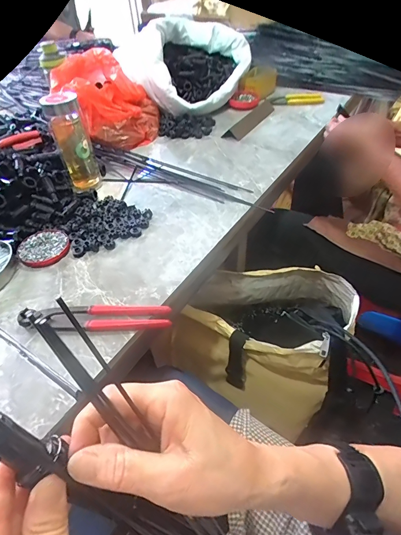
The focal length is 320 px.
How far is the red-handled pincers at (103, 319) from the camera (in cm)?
43.6
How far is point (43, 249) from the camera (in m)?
0.544
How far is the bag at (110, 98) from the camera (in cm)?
82.0
